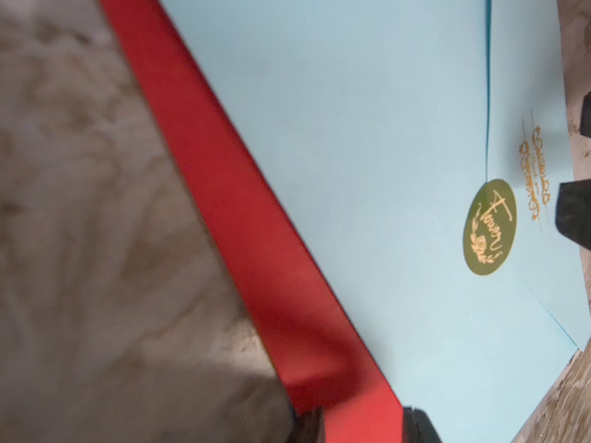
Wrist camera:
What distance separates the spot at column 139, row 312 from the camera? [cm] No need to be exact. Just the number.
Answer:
7
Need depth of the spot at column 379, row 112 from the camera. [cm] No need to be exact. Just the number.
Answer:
8
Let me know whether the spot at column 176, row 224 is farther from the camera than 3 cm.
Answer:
yes
